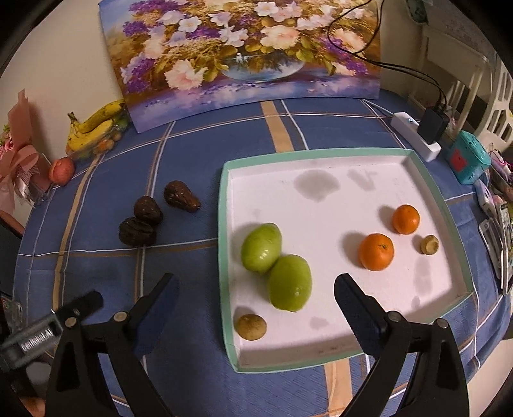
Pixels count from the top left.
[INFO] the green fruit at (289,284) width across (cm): 3.8
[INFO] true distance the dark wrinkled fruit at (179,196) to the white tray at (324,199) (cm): 18.1
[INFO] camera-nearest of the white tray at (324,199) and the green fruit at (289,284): green fruit
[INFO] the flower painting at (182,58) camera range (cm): 27.0
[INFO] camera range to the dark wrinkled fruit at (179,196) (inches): 9.1
